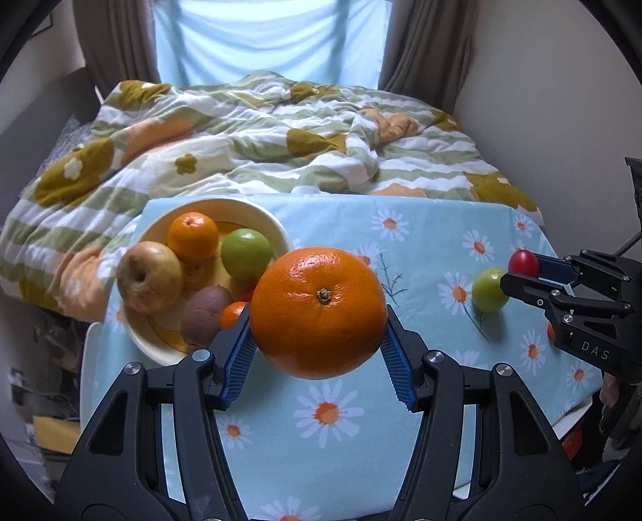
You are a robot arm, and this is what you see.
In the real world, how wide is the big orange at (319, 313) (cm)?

5.3cm

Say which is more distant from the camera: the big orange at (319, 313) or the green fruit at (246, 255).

The green fruit

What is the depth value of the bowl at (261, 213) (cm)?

26.9cm

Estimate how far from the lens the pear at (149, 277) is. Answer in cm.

18.4cm

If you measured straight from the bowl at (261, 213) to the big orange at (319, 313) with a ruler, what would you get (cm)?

20.7cm

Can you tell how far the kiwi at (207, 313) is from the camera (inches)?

7.6in

